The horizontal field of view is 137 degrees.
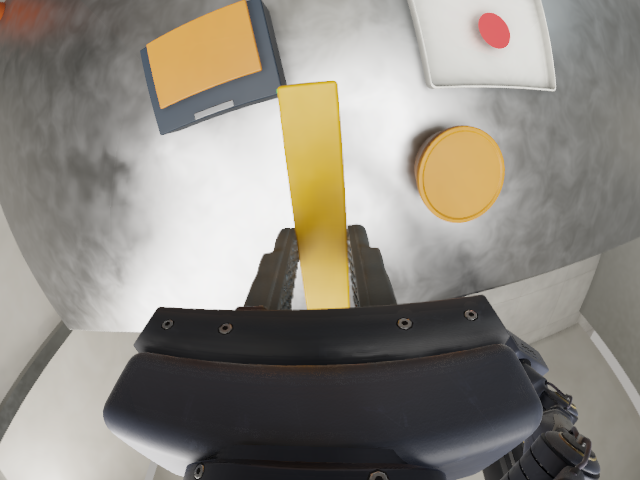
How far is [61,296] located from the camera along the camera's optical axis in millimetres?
496

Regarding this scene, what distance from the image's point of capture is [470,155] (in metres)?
0.274

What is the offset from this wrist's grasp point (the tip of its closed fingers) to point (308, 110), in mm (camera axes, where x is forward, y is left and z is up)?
(-43, 7, 64)

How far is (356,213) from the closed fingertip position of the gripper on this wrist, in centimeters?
21.2

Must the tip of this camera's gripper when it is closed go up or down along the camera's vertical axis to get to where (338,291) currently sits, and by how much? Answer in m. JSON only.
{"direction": "down", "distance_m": 0.033}

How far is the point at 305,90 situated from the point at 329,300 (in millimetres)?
129

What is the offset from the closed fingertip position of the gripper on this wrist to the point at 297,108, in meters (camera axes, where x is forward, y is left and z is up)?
(-0.043, 0.013, 0.065)

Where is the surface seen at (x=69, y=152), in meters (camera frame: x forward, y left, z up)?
(0.317, 0.456, 0.159)

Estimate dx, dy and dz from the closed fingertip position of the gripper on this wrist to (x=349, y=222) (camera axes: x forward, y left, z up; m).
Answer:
(0.210, -0.040, 0.025)

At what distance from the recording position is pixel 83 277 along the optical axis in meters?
0.452

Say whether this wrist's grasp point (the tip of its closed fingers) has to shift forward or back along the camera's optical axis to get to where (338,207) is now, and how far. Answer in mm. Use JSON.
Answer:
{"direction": "back", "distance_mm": 19}

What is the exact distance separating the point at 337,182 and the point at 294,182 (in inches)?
0.89

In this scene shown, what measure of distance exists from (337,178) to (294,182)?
23mm

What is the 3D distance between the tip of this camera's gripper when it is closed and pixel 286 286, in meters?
0.055

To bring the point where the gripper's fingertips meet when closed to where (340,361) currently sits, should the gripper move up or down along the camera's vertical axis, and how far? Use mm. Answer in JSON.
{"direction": "down", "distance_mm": 29}

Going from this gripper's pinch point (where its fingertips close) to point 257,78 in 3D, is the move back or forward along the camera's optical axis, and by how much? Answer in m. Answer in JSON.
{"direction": "forward", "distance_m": 0.079}

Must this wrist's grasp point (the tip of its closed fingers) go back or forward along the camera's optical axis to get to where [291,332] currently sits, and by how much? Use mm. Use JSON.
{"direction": "back", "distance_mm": 95}

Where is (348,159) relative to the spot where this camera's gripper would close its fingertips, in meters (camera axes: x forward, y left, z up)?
(0.168, -0.035, 0.104)

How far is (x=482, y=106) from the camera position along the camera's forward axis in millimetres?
285

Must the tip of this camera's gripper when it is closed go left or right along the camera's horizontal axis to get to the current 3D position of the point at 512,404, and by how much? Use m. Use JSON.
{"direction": "right", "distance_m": 0.040}
